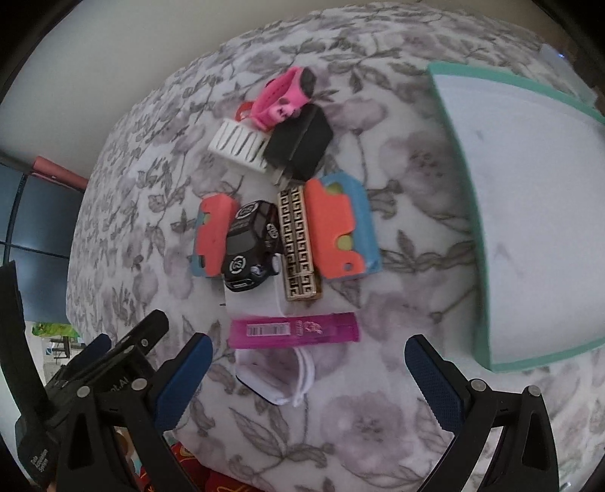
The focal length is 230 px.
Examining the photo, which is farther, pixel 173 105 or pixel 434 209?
pixel 173 105

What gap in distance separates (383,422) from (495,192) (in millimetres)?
176

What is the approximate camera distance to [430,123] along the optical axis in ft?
0.463

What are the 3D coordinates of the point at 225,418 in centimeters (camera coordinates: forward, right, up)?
(16.5, -7.1, -13.4)

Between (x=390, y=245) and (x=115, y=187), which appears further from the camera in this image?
(x=115, y=187)

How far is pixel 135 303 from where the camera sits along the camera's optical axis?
0.771ft

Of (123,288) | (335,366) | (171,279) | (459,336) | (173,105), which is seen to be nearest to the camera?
(459,336)

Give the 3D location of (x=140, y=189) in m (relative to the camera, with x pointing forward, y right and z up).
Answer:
(0.274, -0.254, 0.117)

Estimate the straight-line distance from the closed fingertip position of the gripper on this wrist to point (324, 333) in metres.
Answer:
0.010

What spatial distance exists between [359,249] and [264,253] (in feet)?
0.182

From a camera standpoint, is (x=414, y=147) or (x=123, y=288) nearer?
(x=414, y=147)

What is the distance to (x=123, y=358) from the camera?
3.30 inches

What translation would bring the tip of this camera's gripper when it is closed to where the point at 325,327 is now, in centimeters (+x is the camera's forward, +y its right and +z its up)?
(0.4, 1.0, 0.1)

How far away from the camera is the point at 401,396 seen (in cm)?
12.5

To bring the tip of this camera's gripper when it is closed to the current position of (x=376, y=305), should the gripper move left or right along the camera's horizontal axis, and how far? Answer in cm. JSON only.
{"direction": "right", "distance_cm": 4.3}

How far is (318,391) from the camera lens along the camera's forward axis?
145mm

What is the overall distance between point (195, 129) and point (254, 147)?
169mm

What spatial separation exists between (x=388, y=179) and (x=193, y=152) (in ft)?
0.745

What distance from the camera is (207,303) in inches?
7.46

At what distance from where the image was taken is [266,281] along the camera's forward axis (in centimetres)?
14.1

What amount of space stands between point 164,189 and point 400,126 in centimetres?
27.2

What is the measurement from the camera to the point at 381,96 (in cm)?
15.9

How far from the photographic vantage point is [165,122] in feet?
0.965

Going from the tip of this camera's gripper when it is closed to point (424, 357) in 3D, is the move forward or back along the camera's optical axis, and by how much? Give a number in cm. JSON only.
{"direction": "back", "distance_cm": 4.6}

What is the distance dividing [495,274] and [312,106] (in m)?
0.166

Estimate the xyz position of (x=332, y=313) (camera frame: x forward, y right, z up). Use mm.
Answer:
(141, 16, -29)

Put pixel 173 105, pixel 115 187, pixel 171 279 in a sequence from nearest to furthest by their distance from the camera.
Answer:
1. pixel 171 279
2. pixel 173 105
3. pixel 115 187
